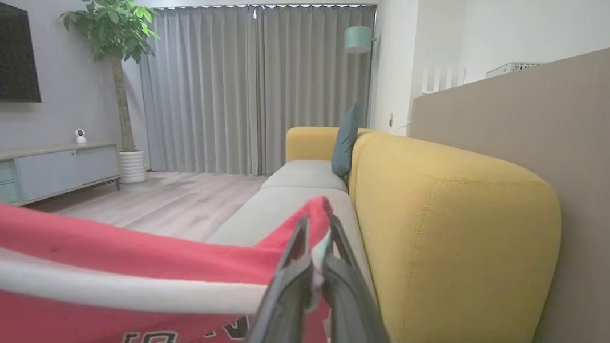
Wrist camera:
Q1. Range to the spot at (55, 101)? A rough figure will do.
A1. roughly 2.7 meters

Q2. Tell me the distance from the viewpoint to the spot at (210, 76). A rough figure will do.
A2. roughly 3.8 meters

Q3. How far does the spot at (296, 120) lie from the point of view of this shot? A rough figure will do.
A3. roughly 3.8 meters

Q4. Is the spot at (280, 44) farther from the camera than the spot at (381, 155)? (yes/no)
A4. yes

